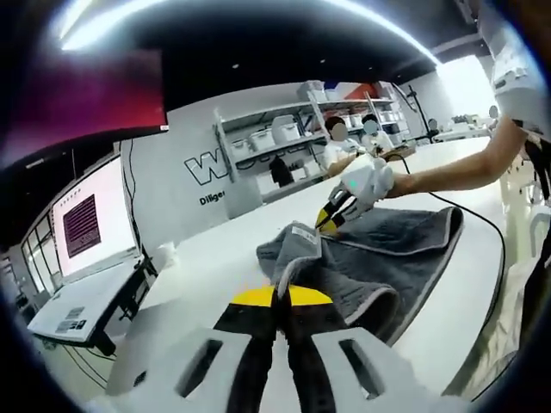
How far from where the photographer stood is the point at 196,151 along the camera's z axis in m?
2.68

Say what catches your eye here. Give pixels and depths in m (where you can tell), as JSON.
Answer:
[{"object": "black cable", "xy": [485, 219]}, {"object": "grey towel", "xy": [387, 258], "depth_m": 0.236}, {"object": "white table", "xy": [215, 254], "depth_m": 0.567}, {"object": "open laptop", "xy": [82, 284]}, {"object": "white label", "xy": [300, 231]}]

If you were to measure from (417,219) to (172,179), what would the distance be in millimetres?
3002

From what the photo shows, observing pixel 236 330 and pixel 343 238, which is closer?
pixel 236 330

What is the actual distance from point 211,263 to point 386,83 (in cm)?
503.1

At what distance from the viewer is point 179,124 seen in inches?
99.35

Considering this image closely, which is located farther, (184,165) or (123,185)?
(184,165)

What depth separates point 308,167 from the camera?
2910 mm

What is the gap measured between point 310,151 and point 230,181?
60.07 inches

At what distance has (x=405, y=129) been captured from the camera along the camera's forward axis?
131.64 inches

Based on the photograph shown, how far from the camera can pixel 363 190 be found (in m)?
0.25

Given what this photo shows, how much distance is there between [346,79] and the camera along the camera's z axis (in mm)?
3244

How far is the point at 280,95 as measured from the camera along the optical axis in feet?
9.89

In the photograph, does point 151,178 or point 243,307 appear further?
point 151,178

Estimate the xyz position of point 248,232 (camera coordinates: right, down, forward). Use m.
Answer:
(-0.118, 0.100, 0.699)

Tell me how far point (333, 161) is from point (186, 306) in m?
1.70

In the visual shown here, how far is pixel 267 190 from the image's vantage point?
2.76 meters

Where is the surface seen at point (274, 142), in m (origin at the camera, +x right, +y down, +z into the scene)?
(-0.063, -0.895, 2.431)
